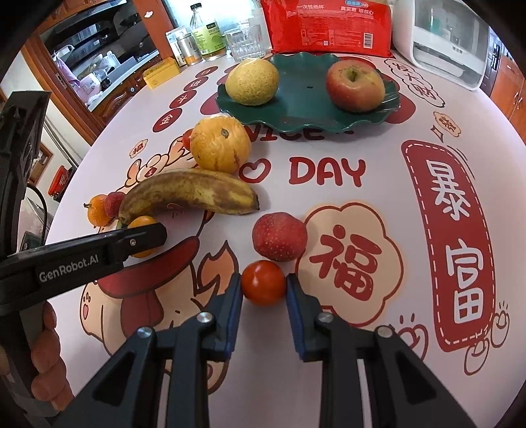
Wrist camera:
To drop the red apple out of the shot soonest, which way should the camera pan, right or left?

left

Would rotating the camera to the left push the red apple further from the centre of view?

yes

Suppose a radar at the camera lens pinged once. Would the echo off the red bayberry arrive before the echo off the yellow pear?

yes

